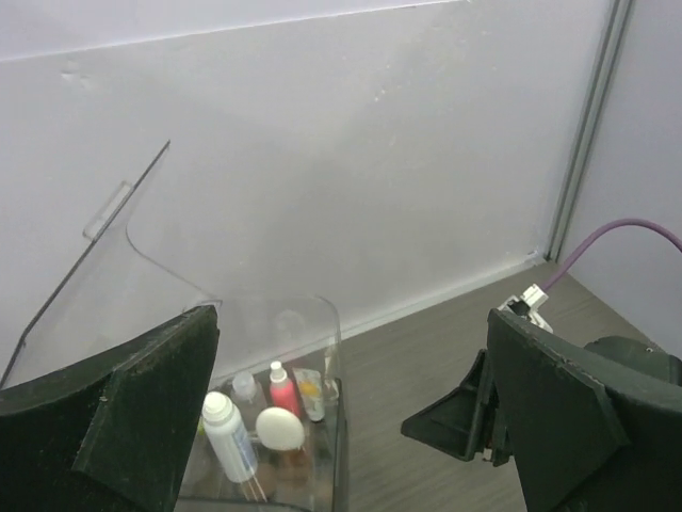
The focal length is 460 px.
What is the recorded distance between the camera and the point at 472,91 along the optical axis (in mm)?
757

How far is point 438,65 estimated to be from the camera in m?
0.707

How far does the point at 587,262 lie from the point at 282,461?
2.531 feet

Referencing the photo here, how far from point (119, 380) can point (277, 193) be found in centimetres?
64.9

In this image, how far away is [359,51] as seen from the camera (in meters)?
0.646

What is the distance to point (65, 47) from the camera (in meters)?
0.511

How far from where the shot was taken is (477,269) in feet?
3.371

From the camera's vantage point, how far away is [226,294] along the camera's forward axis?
795 millimetres

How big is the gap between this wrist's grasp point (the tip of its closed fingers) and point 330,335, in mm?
487

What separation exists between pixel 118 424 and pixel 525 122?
2.918 feet

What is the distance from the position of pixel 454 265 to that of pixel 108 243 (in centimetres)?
66.1

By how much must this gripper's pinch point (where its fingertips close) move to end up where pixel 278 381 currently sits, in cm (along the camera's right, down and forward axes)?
(-8.4, 14.5, 45.6)

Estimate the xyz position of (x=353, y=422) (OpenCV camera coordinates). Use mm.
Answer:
(22, 286, 788)

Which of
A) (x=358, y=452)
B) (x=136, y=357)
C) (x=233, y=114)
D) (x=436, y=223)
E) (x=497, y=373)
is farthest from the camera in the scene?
(x=436, y=223)

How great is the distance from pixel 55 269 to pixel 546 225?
95.6 cm

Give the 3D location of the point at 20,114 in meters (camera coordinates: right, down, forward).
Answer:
(-0.363, -0.160, 0.532)

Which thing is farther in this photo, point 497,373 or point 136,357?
point 497,373

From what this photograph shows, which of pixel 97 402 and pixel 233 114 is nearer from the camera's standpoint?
pixel 97 402

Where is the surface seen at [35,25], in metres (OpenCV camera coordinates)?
(-0.319, -0.241, 0.491)

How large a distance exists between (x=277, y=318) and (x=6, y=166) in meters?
0.368

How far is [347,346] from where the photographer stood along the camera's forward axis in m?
0.921

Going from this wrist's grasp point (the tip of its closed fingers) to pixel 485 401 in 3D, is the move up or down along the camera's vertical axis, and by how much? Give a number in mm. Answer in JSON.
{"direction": "down", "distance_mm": 113}

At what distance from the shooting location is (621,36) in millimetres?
783

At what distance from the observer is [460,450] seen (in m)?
0.426

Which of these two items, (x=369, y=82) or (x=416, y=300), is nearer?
(x=369, y=82)

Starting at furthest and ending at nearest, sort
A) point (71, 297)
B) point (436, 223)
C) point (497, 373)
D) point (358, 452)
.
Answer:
point (436, 223) → point (358, 452) → point (71, 297) → point (497, 373)

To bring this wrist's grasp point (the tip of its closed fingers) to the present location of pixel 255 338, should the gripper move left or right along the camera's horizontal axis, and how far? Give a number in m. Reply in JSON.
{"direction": "left", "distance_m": 0.114}
